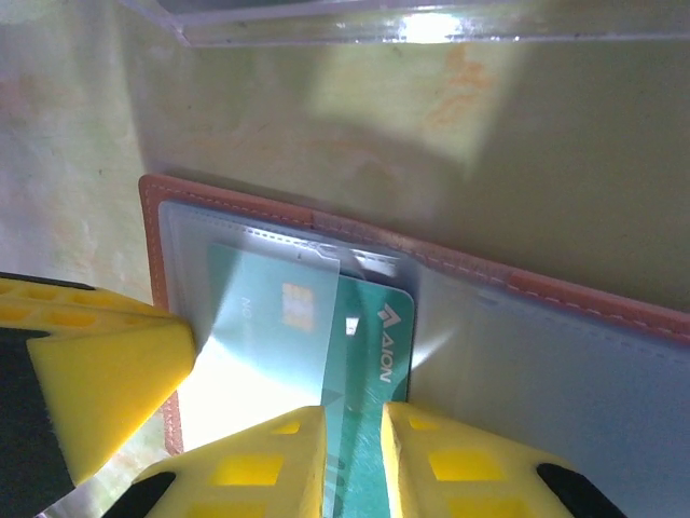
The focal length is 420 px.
Operator: How far do the fingertips need to slide left or right to match up with the teal credit card @ (327, 334) in centimetres?
Robot: 0.7 left
Operator: How far are the tips of the gripper jaws from the card holder @ (574, 371) in centimetres? Number only.
Robot: 4.6
Operator: What's the forward offset of the teal credit card @ (327, 334) from the fingertips along the tool axis in centimetres? Number only.
Robot: 1.3
Operator: Work out whether, in its camera frame, the gripper shifts up or down to point straight at the teal credit card @ (327, 334).
Robot: up
